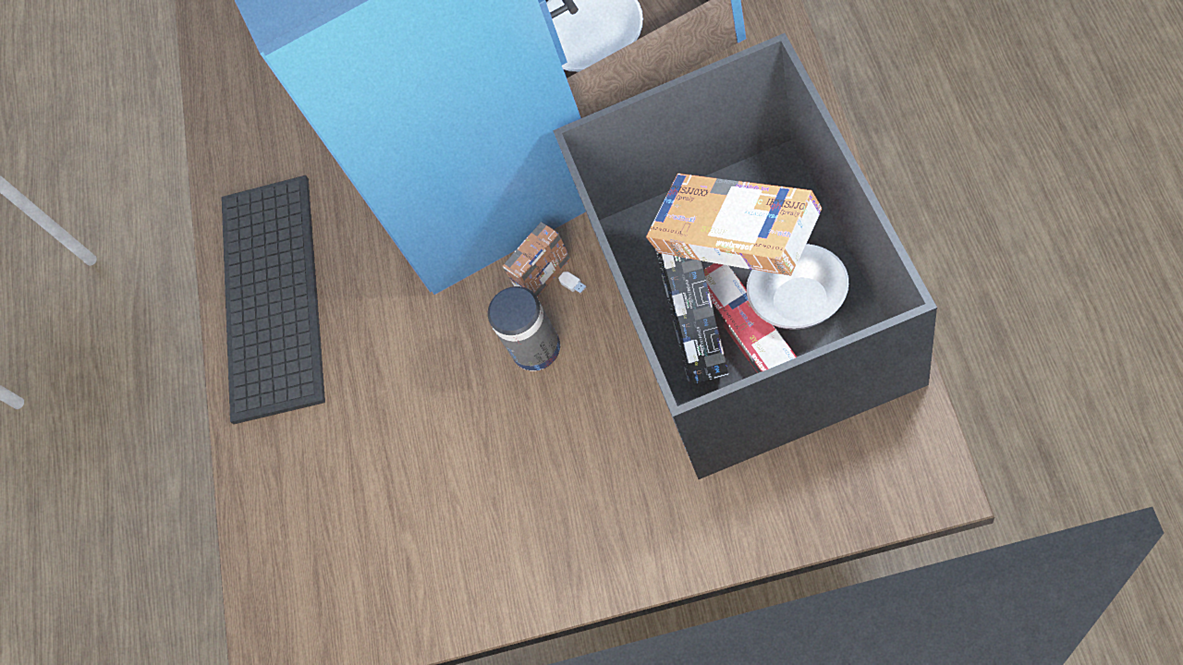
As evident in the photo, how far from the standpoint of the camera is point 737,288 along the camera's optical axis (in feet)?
5.20

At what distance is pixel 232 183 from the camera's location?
1.86 meters

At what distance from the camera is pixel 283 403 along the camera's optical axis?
168.0 cm

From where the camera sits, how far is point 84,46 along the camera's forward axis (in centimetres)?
335.5

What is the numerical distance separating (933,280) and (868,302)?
1.08 meters

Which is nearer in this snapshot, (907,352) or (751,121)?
(907,352)

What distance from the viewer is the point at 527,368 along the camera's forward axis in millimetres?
1634

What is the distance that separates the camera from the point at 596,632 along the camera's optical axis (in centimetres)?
244.6

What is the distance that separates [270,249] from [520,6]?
619 millimetres

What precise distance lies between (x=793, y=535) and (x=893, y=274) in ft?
1.06

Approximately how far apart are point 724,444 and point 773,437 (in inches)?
2.78

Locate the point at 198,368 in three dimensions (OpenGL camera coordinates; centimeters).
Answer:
(-88.9, -8.3, -287.2)

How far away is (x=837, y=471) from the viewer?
1.51m

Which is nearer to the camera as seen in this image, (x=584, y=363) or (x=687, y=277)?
(x=687, y=277)

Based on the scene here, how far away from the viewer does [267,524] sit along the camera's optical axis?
1.63 metres

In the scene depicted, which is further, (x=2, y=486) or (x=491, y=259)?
(x=2, y=486)

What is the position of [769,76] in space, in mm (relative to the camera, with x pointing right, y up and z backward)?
(219, 316, -1563)

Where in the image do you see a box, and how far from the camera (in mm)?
(744, 320), 1566 mm

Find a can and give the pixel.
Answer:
(524,328)
